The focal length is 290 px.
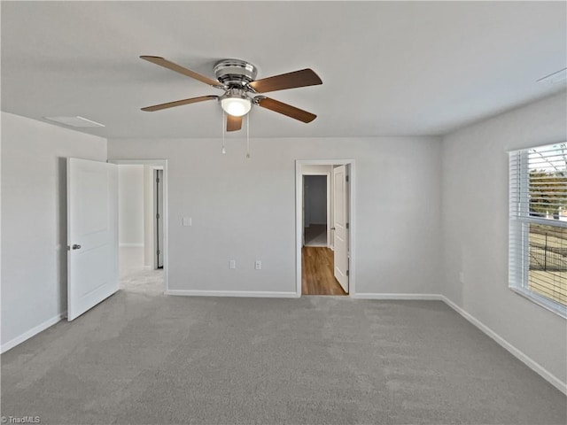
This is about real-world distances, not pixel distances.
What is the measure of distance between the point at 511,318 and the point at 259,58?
3.22m

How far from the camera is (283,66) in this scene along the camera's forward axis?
6.03 feet

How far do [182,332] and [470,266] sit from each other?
346 centimetres

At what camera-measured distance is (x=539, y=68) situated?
6.06ft

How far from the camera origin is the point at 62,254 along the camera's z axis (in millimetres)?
3609

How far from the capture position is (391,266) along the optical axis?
4.30 meters

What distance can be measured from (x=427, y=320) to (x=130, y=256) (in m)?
6.34

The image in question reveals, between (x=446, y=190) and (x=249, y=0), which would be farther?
(x=446, y=190)

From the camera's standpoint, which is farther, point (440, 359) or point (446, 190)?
point (446, 190)

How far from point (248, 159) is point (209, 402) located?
311 cm

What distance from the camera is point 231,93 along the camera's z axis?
1.81 metres

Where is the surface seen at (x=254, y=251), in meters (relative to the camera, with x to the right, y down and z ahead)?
(-0.43, 0.59, 4.40)

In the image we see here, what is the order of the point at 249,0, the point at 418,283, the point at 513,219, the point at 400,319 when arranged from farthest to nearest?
the point at 418,283 → the point at 400,319 → the point at 513,219 → the point at 249,0

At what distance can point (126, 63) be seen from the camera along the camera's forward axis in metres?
1.80

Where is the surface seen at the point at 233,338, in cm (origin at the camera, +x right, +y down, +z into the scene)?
(-53, 133, 310)

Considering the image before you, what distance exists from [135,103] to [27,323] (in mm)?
2609

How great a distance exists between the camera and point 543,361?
243cm

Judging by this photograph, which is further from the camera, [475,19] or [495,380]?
[495,380]

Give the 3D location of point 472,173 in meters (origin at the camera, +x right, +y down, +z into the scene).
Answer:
(2.23, -0.46, 3.45)

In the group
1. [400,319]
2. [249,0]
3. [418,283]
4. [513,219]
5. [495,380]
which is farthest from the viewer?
[418,283]

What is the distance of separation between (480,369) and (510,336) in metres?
0.59

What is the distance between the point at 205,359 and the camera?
2.71 m

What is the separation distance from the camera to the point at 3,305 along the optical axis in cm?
285
